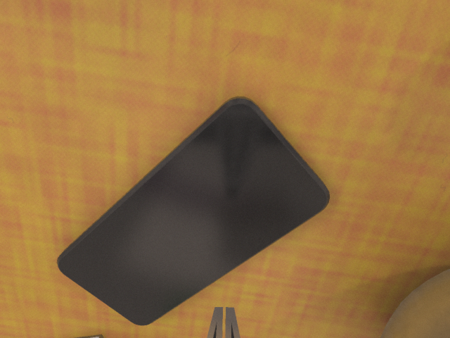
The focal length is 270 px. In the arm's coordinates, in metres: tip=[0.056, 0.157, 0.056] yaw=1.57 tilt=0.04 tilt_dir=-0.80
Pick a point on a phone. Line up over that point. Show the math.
Phone: pixel (196, 215)
Going straight down, the gripper lands at: (228, 236)
Offset right in the picture ≈ -0.016 m
Offset up in the picture ≈ 0.012 m
Picture right, in the arm's axes = (cos(yaw), sin(yaw)) = (cos(1.57), sin(1.57)) = (0.001, 1.000)
Picture up, in the arm's axes = (-sin(yaw), cos(yaw)) = (-1.000, 0.001)
Move = offset right · picture right + offset up · picture up = -0.016 · (0.001, 1.000) + 0.012 · (-1.000, 0.001) = (-0.012, -0.016) m
New position = tip + move = (0.056, 0.157) + (-0.012, -0.016) = (0.044, 0.141) m
Length of the move = √((-0.012)² + (-0.016)²) = 0.02000 m
Lined up before moving (within 0.02 m)? 0.02000 ≥ 0.02, so no
